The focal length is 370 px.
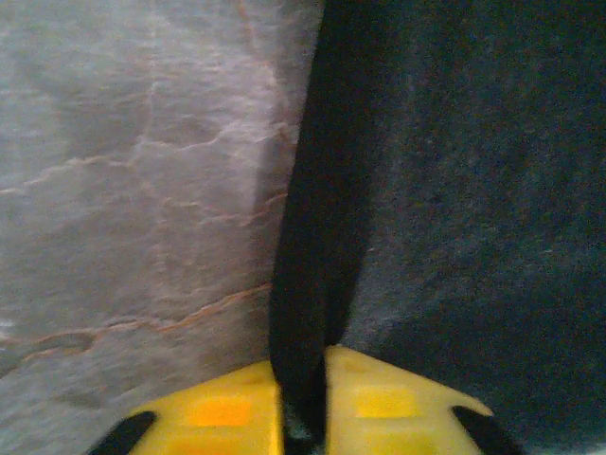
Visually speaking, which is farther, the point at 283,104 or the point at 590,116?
the point at 590,116

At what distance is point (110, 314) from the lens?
7.8cm

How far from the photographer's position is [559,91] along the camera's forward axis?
10.3cm

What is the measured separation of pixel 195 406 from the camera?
68 millimetres

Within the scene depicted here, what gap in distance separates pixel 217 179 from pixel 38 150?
0.032 meters

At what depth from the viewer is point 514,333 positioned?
0.386ft

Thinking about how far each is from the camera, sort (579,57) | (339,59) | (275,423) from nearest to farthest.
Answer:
(275,423) → (339,59) → (579,57)

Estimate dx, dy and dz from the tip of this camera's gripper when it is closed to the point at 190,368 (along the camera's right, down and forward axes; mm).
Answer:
(-26, -2, -7)

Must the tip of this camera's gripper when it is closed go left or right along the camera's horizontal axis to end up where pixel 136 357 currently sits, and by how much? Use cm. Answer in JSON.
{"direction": "left", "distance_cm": 3.7}

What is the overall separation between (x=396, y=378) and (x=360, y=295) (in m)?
0.026

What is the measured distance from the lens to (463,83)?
0.094 meters

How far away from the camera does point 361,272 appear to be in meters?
0.095

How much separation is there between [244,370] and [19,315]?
1.80 inches

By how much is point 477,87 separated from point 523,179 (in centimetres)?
3.0

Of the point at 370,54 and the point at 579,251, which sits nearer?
the point at 370,54

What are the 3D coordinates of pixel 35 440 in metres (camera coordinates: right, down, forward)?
(-0.056, 0.045, 0.078)

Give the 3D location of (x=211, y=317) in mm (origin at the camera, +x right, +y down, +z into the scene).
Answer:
(-20, 20, 85)

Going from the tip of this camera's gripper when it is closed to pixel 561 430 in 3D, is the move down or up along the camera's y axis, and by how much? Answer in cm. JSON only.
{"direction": "down", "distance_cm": 3.6}

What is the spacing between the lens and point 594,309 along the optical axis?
0.412ft

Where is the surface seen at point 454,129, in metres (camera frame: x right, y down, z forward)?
(0.040, -0.026, 0.096)

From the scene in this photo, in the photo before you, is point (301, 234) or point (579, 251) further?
point (579, 251)

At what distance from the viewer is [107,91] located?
0.068m

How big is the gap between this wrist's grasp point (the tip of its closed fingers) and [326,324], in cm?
1.2

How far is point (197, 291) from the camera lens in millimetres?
83

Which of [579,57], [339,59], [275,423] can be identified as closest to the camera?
[275,423]

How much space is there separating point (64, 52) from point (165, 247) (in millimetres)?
40

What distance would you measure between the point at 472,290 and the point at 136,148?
96mm
